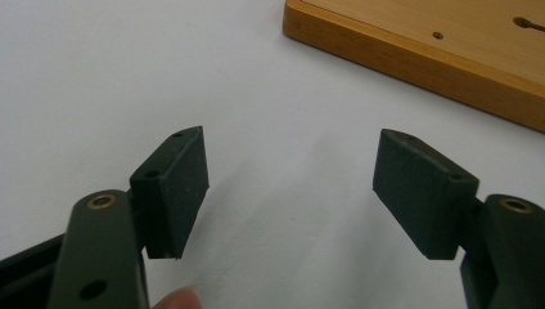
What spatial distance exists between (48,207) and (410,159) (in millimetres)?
136

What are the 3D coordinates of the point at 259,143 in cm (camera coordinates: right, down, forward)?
(-0.7, -0.5, 13.5)

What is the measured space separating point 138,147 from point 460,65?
0.168 m

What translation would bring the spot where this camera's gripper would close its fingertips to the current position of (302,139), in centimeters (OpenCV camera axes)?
(1.0, -0.3, 3.0)

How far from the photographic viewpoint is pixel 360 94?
0.155 metres

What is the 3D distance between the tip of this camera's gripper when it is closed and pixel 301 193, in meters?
0.028

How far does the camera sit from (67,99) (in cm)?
13.9

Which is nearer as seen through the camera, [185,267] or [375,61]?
[185,267]

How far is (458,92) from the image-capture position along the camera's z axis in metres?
0.154

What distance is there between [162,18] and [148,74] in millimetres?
48

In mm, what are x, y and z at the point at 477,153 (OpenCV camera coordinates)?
(105, 0, 142)

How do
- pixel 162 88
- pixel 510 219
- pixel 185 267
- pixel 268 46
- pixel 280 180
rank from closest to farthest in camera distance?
pixel 510 219, pixel 185 267, pixel 280 180, pixel 162 88, pixel 268 46

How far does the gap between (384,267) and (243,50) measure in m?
0.135

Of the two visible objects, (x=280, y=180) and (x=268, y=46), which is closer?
(x=280, y=180)

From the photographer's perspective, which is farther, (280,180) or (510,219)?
(280,180)

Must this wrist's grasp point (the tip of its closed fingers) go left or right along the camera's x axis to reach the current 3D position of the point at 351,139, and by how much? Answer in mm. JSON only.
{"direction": "right", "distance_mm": 35}

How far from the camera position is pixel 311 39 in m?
0.168

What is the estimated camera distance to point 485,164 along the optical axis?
0.139 m

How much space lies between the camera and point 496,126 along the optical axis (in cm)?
15.2

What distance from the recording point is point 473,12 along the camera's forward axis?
6.70 inches

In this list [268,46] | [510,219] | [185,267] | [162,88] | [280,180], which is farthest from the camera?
[268,46]

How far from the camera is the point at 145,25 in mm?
170

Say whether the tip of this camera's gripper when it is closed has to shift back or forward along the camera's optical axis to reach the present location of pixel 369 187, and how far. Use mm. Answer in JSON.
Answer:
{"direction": "forward", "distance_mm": 20}

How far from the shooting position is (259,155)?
0.431ft

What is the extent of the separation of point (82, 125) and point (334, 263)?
0.130 m

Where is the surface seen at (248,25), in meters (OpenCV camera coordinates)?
(-0.015, -0.083, 0.177)

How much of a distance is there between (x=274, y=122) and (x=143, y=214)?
0.275 ft
